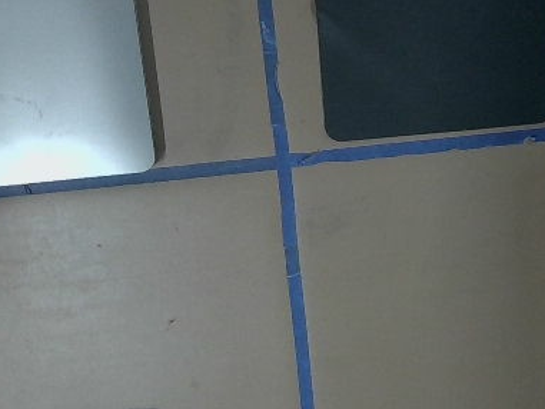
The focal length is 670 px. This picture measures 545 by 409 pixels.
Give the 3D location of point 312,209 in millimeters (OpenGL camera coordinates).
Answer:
(29, -4, -483)

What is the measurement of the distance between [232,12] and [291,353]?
0.254m

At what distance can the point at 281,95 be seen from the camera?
46.5 cm

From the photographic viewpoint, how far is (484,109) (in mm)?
465

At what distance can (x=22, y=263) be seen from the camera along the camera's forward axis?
49.4 centimetres

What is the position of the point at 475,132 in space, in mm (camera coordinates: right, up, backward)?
(146, 52, -469)

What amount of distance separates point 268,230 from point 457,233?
0.456 ft

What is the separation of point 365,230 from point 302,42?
0.143 meters

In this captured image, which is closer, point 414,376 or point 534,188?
point 534,188

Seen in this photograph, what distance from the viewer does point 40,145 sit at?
1.537 feet

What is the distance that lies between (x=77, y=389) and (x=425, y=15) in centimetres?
37.4

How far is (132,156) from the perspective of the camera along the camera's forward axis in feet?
1.540

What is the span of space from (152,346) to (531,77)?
13.34 inches

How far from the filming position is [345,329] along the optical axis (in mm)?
502

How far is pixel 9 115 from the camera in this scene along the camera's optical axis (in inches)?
18.28

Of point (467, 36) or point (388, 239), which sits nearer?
point (467, 36)

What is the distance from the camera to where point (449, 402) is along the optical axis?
0.513 metres

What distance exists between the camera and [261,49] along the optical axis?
1.506 feet

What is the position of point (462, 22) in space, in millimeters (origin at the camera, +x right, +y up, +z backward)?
(132, 126, -451)

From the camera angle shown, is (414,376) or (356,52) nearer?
(356,52)

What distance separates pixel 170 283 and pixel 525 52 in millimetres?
304
